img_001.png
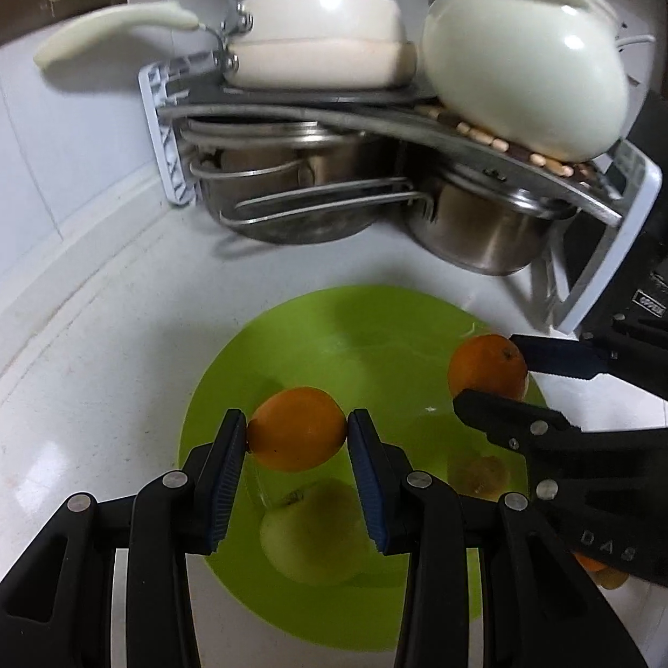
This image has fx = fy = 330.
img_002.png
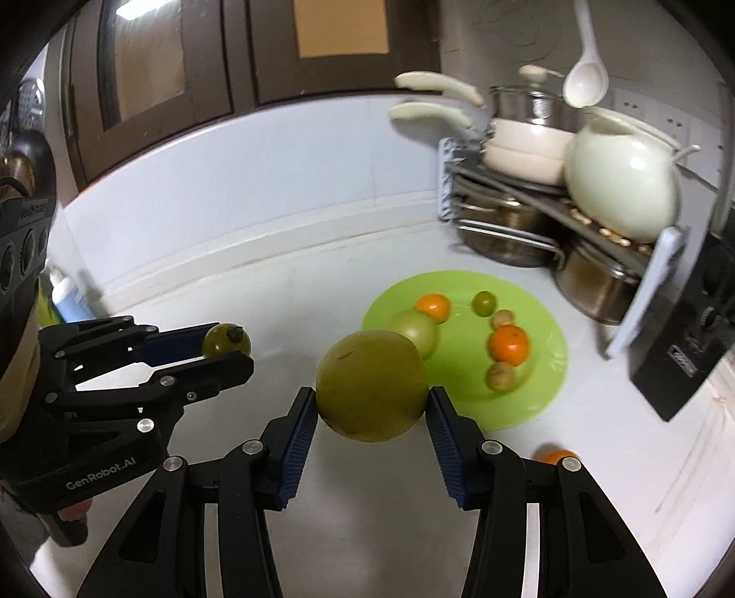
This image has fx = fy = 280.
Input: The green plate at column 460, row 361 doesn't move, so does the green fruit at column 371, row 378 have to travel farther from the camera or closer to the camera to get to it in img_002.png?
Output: Farther.
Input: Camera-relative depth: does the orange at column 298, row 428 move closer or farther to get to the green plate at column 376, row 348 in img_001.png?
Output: Farther.
